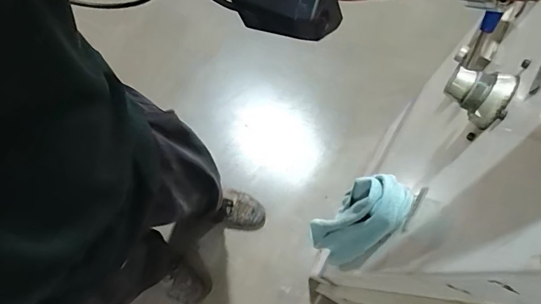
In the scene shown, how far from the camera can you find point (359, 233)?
1.954 ft

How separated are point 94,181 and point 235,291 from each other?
104.2 centimetres

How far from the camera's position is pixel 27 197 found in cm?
29.4

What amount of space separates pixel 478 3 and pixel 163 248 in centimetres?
112.5

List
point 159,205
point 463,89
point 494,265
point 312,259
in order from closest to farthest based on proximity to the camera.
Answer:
point 494,265
point 463,89
point 159,205
point 312,259

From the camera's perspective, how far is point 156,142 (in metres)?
0.561

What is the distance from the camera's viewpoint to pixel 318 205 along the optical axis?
4.346 feet

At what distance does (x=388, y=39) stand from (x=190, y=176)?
33.83 inches

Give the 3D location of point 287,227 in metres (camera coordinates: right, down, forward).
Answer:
(0.053, 0.239, 1.299)

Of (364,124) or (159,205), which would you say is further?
(364,124)

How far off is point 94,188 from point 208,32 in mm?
1173

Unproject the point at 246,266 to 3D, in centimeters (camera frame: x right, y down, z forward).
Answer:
(-7.6, 36.7, 131.3)

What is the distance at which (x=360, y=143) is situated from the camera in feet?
4.363

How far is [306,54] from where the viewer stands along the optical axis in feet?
4.492

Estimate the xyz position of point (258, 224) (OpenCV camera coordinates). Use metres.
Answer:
(-0.039, 0.232, 1.302)

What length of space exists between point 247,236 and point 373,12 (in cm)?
78.8

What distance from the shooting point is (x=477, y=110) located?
0.391 metres

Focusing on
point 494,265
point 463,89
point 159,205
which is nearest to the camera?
point 494,265

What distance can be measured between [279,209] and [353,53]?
55.3 cm

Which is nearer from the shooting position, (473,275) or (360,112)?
(473,275)

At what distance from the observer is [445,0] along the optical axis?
1.045 m

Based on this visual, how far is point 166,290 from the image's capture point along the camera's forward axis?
4.064 feet

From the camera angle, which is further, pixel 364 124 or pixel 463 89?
pixel 364 124
